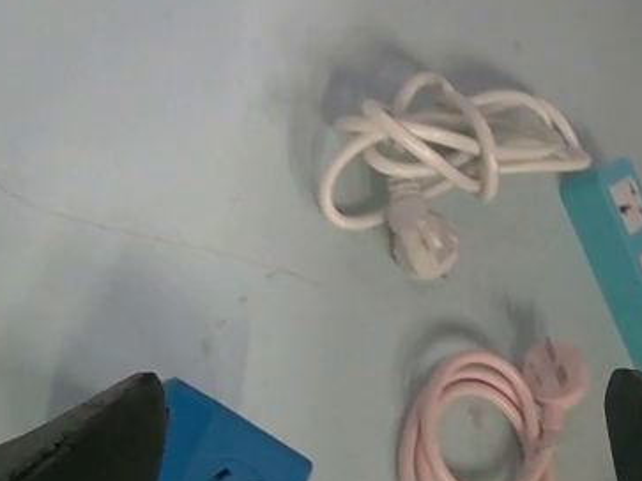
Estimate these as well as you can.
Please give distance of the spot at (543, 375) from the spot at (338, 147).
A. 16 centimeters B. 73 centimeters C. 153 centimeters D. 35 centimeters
A
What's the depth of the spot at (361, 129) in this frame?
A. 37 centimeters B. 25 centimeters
A
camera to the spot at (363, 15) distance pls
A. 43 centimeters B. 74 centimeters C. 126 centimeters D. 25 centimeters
A
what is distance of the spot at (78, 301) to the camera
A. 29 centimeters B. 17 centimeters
A
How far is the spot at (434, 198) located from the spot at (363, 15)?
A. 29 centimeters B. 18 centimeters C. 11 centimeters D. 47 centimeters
C
